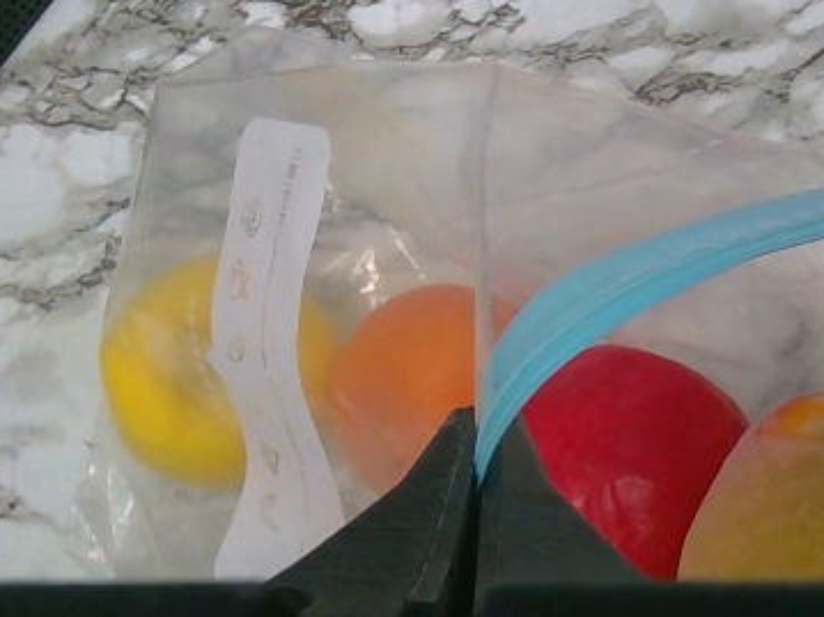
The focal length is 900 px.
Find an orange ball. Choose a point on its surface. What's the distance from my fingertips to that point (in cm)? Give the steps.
Where the fingertips would meet: at (487, 430), depth ≈ 14.9 cm
Orange ball: at (400, 375), depth ≈ 26.8 cm
Ahead = object depth - fingertip depth = 26.8 - 14.9 = 11.9 cm
Right of the fingertips ≈ -3.1 cm
Down from the fingertips ≈ -0.1 cm
Total distance = √(ahead² + right² + down²) = √(11.9² + (-3.1)² + (-0.1)²) = 12.3 cm
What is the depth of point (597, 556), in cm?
8.5
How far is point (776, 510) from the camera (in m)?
0.17
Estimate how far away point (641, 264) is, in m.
0.13
